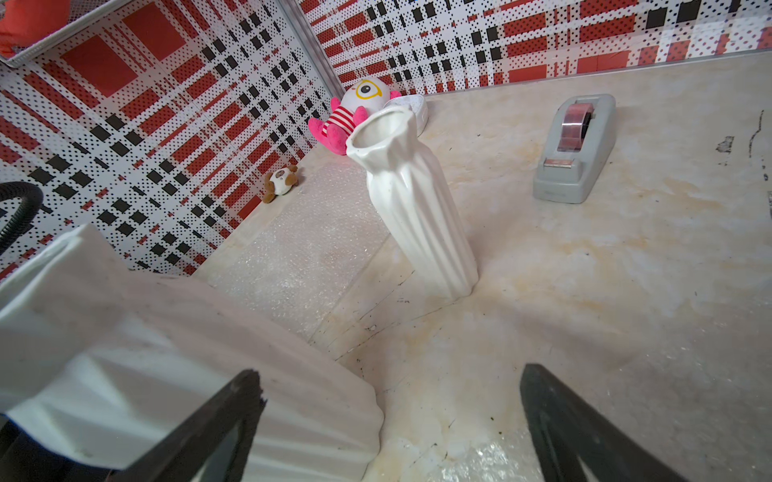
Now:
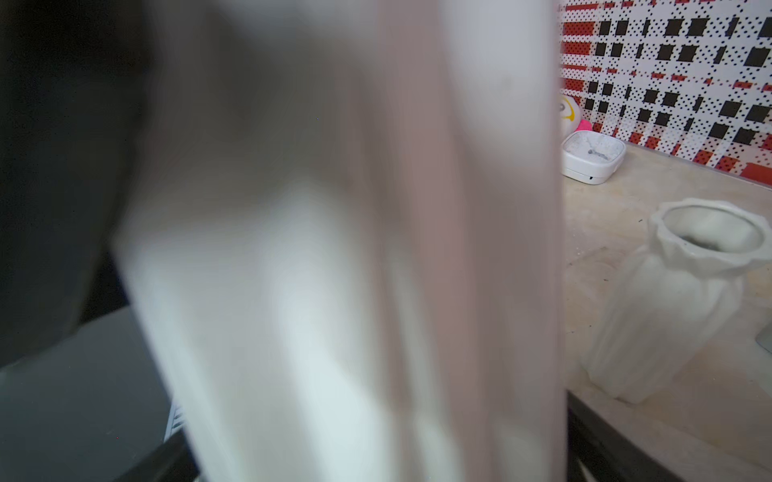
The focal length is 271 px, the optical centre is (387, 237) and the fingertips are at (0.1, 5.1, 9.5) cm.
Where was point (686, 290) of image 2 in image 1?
[391, 185]
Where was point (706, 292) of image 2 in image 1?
[401, 178]
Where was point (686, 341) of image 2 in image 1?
[427, 220]
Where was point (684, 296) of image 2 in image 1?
[393, 190]
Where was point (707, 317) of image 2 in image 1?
[413, 197]
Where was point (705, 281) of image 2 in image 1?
[396, 171]
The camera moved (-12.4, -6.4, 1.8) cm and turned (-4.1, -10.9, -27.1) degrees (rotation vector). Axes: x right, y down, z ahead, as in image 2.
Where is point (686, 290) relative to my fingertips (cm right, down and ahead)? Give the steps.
Same point in image 1: (391, 185)
Lens distortion: small
Without the rotation = (391, 185) rotated by (4.1, 10.9, 27.1) degrees = (471, 184)
Parallax in x = 471 - 686 = -215 px
Pixels from centre = 471 - 387 = 84 px
Depth = (focal length × move right - pixels from centre × move ahead) / parallax = (271 × (-12.4) - 84 × 1.8) / (-215) = (-3360.4 - 151.2) / (-215) = -3511.6 / (-215) = 16.3 cm
Right of the camera ≈ 18.0 cm
Down from the camera ≈ 3.0 cm
From the fingertips = (right, down, depth) - fingertips = (18.0, 3.0, 16.3) - (0.1, 5.1, 9.5) = (17.9, -2.1, 6.8) cm
Between the fingers? no
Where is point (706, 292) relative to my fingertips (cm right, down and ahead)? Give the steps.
Same point in image 1: (401, 178)
Lens distortion: small
Without the rotation = (401, 178) rotated by (4.1, 10.9, 27.1) degrees = (485, 181)
Parallax in x = 485 - 706 = -221 px
Pixels from centre = 485 - 387 = 98 px
Depth = (focal length × move right - pixels from centre × move ahead) / parallax = (271 × (-12.4) - 98 × 1.8) / (-221) = (-3360.4 - 176.4) / (-221) = -3536.8 / (-221) = 16.0 cm
Right of the camera ≈ 18.9 cm
Down from the camera ≈ 3.1 cm
From the fingertips = (right, down, depth) - fingertips = (18.9, 3.1, 16.0) - (0.1, 5.1, 9.5) = (18.8, -2.0, 6.5) cm
Between the fingers? no
